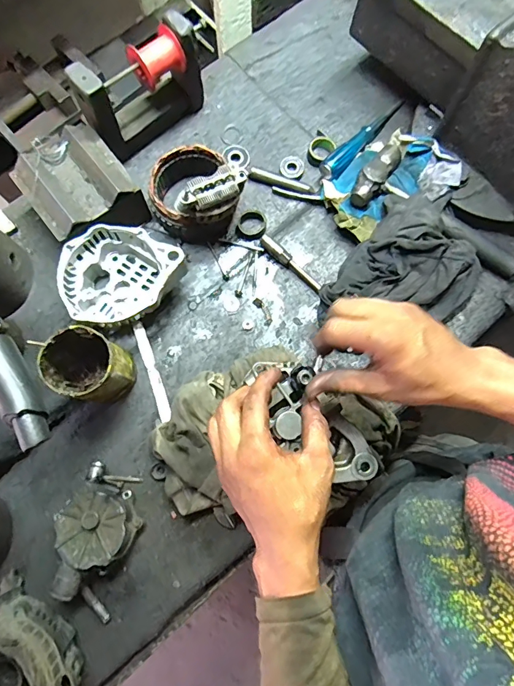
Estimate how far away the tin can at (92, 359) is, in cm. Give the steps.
Edges: (36, 364), (135, 364)
Physical span ≈ 11.5 cm
Span in the image = 135 - 36 = 99 px
Focal length ≈ 420 px
Distance = focal length · physical span / span in the image = 420 · 11.5 / 99 = 48.8 cm
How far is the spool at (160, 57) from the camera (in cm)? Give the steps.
Edges: (134, 73), (181, 45)
Physical span ≈ 6.9 cm
Span in the image = √((181 - 134)² + (73 - 45)²) = 55 px
Distance = focal length · physical span / span in the image = 420 · 6.9 / 55 = 52.7 cm
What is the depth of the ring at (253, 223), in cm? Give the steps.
Edges: (237, 226), (266, 226)
Physical span ≈ 4.1 cm
Span in the image = 266 - 237 = 29 px
Distance = focal length · physical span / span in the image = 420 · 4.1 / 29 = 59.4 cm
